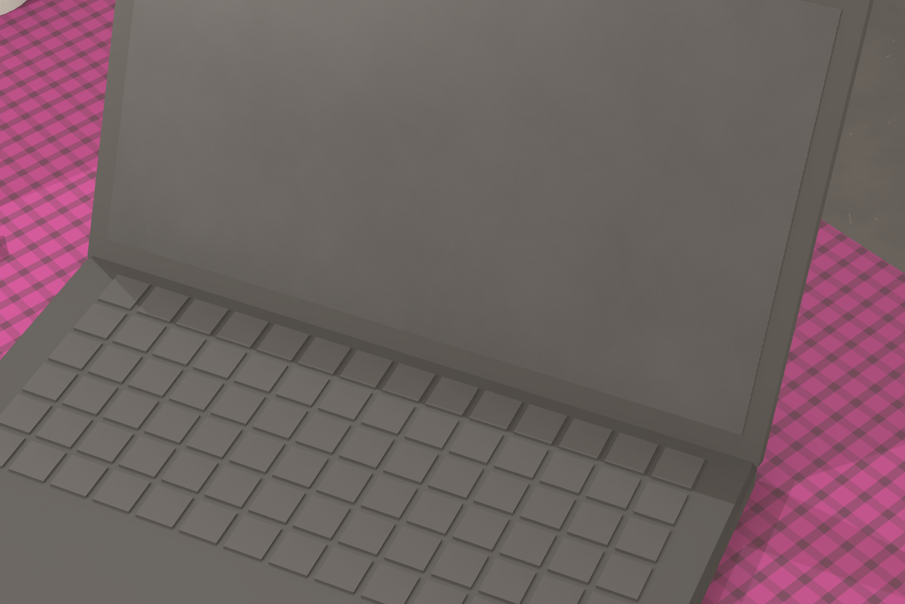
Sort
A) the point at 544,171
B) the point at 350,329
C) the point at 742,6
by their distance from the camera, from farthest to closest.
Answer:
the point at 350,329, the point at 544,171, the point at 742,6

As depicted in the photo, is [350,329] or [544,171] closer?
[544,171]

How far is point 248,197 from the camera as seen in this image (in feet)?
2.67

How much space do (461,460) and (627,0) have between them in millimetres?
185

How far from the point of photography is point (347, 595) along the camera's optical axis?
0.72 metres

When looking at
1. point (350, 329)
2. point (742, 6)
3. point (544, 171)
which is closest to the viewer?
point (742, 6)

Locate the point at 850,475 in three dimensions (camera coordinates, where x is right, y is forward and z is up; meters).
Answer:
(0.154, 0.767, -0.067)

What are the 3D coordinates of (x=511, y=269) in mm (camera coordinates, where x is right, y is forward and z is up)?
(23, 775, 13)

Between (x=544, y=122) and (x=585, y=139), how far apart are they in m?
0.02

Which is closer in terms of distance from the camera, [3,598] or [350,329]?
[3,598]

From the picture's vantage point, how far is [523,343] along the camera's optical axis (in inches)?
30.76

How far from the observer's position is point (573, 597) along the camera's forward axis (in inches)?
28.02

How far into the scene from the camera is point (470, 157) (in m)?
0.77

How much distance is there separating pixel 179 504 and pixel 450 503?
4.04 inches

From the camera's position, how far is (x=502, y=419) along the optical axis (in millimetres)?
775

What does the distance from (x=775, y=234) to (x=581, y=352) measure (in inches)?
3.63

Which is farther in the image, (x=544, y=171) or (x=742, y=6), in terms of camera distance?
(x=544, y=171)

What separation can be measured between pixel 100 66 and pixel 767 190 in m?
0.38

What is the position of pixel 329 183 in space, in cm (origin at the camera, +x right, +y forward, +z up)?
(-5.0, 79.7, 4.8)

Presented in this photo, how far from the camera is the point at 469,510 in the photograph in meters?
0.74

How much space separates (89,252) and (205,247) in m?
0.06

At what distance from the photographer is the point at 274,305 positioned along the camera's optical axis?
2.696 feet

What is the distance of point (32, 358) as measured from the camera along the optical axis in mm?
807
